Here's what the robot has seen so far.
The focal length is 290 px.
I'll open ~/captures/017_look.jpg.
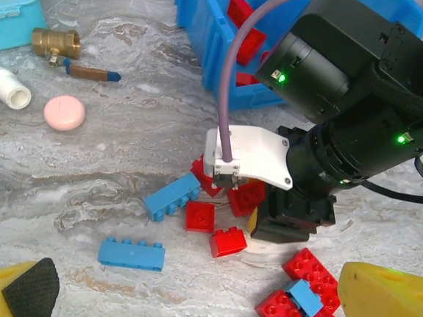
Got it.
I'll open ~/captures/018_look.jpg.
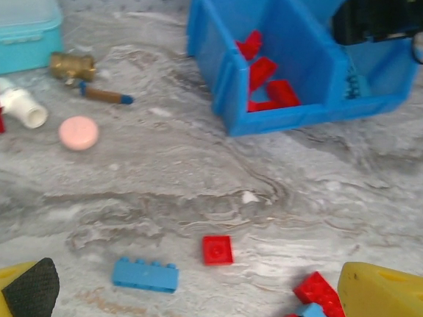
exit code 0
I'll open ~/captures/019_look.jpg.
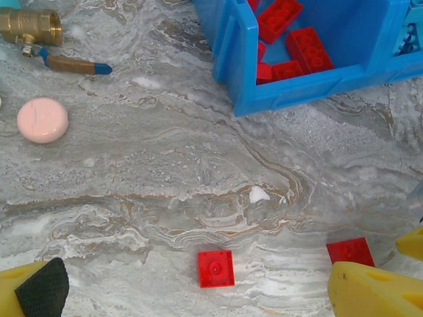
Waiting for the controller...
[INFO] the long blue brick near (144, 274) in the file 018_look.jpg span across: 2.6 cm
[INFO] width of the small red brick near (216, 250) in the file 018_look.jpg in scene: 3.4 cm
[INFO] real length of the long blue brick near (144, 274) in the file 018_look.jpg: 6.4 cm
